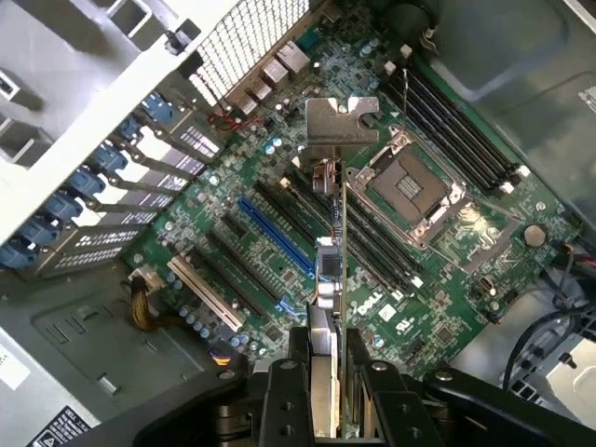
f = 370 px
Prompt: Please report the distance between the lens and the spot at 179,337. Measure in cm. Number only.
Response: 32.1

Prompt: How far from the camera would you say the spot at 120,98 is, in cm? Number only.
Response: 18.1

Prompt: What distance is the spot at 352,263 from the camera at, in cm? Number only.
Response: 33.3

Prompt: Judge whether the spot at 216,193 lies more than 70 centimetres away from the camera. Reply YES or NO.
Response: NO.

Prompt: Where along the depth axis is the spot at 492,179, counting from the camera, in cm? Number only.
Response: 32.5

